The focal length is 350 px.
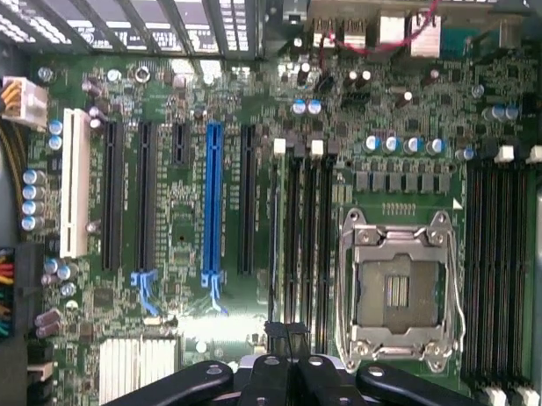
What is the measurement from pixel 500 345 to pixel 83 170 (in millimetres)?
286

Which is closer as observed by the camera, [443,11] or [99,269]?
[443,11]

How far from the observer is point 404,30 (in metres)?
0.196

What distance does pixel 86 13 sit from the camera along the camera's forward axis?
0.561ft

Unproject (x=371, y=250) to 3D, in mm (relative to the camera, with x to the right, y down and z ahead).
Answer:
(62, 29, 213)

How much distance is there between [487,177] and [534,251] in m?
0.060

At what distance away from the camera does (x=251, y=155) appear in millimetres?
212

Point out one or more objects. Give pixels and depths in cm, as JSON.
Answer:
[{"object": "empty processor socket", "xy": [394, 292], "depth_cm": 21.9}]

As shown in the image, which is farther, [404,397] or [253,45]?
[253,45]

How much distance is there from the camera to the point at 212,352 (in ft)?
0.712

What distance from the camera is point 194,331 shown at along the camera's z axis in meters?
0.217

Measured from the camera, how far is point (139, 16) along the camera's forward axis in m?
0.173

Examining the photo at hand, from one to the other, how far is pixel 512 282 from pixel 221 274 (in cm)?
18.8

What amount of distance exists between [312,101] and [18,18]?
16.3 cm

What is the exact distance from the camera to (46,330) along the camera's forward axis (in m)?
0.204

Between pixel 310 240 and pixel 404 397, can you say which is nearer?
pixel 404 397

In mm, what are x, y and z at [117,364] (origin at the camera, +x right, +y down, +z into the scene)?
(-93, 97, 205)

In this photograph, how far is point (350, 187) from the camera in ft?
0.725
